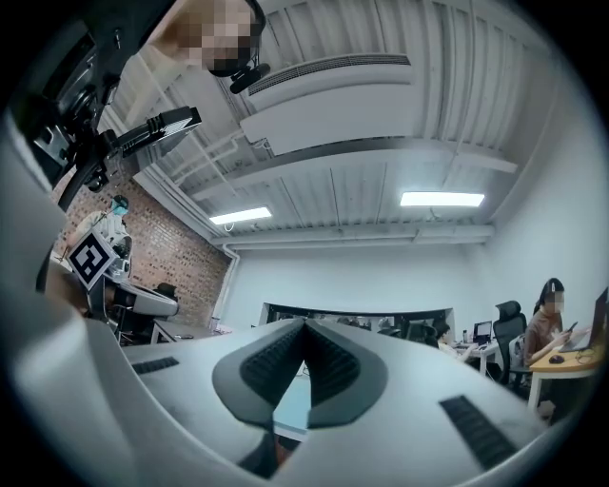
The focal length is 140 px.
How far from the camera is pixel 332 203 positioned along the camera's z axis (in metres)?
2.20

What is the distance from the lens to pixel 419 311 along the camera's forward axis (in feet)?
5.92

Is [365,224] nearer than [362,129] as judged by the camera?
No

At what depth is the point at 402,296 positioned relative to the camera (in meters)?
2.00

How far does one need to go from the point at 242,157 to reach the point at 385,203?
2.17 metres

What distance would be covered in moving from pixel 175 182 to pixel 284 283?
8.365 feet

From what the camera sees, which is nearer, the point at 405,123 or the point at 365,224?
the point at 405,123

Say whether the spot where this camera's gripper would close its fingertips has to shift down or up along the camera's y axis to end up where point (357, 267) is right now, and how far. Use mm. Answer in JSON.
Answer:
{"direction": "down", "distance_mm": 419}

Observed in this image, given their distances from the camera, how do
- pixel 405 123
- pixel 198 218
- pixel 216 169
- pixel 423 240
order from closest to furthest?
1. pixel 405 123
2. pixel 216 169
3. pixel 423 240
4. pixel 198 218

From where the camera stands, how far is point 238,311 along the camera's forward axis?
2.61m

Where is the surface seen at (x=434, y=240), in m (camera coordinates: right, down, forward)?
(2.017, -0.022, 1.782)

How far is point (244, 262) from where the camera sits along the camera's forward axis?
126.28 inches

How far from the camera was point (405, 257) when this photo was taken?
7.443 ft

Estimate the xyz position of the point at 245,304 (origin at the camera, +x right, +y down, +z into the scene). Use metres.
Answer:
(-1.212, 1.290, 2.661)

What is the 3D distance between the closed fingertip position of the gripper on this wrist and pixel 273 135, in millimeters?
1501

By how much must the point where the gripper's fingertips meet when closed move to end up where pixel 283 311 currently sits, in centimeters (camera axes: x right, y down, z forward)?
(-41.5, 132.1, 252.7)

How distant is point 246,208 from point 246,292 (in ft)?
6.14

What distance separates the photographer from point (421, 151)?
1041 mm

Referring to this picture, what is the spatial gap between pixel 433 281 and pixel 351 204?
194.7 cm

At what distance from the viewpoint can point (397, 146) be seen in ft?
3.68

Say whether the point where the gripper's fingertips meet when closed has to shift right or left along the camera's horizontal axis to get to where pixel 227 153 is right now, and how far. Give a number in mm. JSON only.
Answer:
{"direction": "left", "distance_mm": 812}

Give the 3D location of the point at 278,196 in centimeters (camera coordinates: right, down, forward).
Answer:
(-41.7, -71.9, 219.9)

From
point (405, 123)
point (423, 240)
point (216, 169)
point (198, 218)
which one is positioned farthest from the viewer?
point (198, 218)

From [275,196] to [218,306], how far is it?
2.47m

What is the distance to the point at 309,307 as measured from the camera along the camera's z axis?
7.818ft

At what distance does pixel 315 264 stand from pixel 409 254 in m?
1.78

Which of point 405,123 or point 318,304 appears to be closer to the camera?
point 405,123
